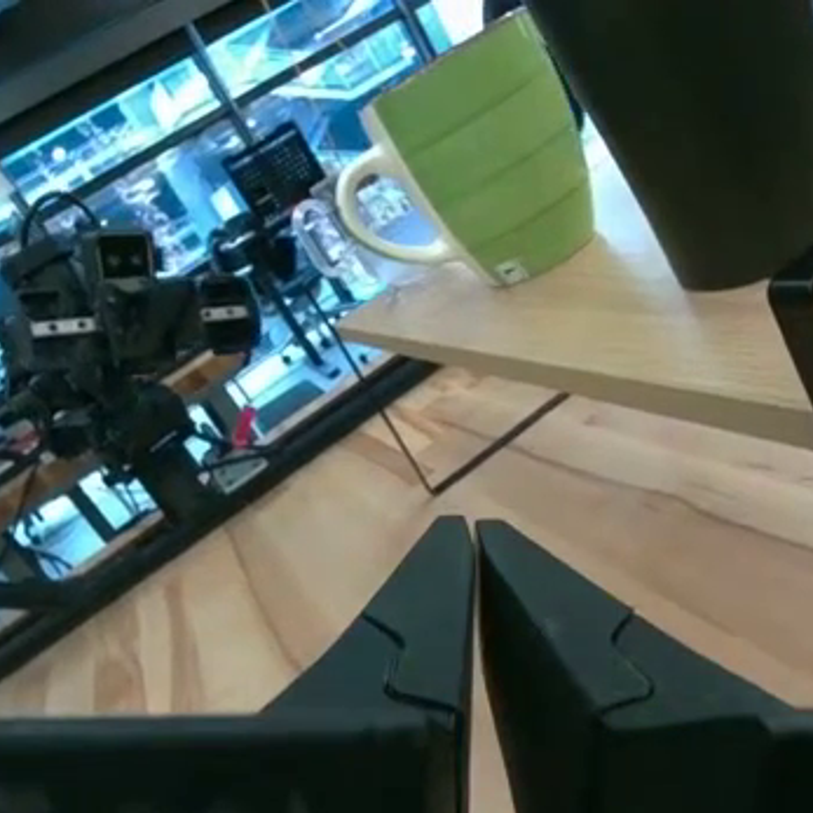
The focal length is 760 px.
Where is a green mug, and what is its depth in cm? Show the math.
Location: (474, 137)
Opposite edges: (415, 75), (518, 283)
Size in the image = sqrt((518 - 415)^2 + (283 - 75)^2) = 232 px
Physical size: about 10.1 cm
Depth = focal length * physical size / size in the image = 760 * 10.1 / 232 = 33.1 cm
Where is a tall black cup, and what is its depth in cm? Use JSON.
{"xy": [697, 78], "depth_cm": 20.1}
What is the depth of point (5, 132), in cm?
321.0
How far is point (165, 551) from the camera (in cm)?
73.7
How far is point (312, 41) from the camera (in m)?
3.704
